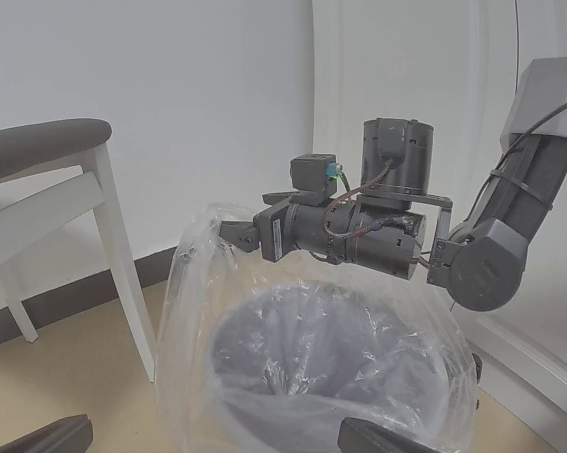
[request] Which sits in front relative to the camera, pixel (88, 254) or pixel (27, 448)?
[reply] Pixel (27, 448)
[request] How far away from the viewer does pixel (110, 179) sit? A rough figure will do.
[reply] Roughly 28 centimetres
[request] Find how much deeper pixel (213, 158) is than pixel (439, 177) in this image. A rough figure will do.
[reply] Roughly 26 centimetres
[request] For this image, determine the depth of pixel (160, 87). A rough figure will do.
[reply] Roughly 58 centimetres
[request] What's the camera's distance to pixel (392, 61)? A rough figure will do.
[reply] Roughly 47 centimetres
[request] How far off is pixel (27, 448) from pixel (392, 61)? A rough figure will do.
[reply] Roughly 62 centimetres
